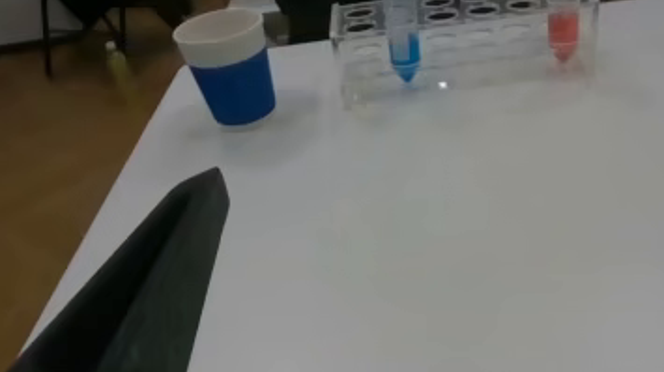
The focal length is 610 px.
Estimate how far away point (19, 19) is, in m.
2.84
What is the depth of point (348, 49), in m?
0.55
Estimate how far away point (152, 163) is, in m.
0.53
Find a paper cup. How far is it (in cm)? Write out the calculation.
Pixel: (221, 36)
Endpoints: (214, 12), (235, 126)
Size in the image = sqrt((235 - 214)^2 + (126 - 12)^2) = 116 px
Actual size ≈ 10.4 cm
Depth = focal length * actual size / size in the image = 610 * 10.4 / 116 = 54.7 cm
